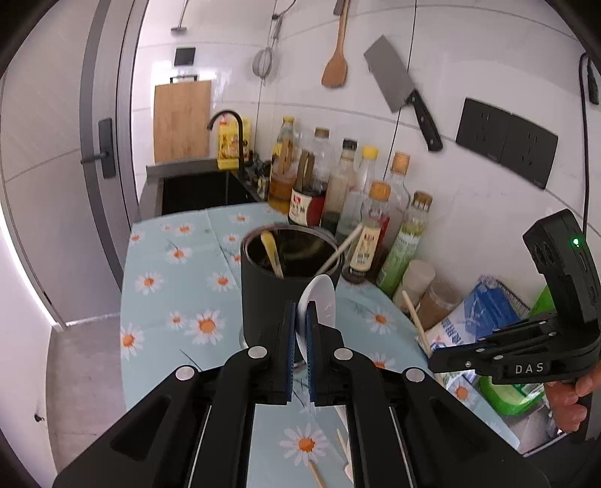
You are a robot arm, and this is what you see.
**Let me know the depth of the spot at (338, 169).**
Approximately 486 mm.

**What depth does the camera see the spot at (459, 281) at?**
Approximately 346 mm.

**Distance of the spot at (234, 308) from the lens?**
Approximately 362 mm.

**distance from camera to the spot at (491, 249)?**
Approximately 286 mm.

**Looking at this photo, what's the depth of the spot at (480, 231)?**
Approximately 298 mm.

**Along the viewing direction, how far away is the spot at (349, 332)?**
Approximately 354 mm.

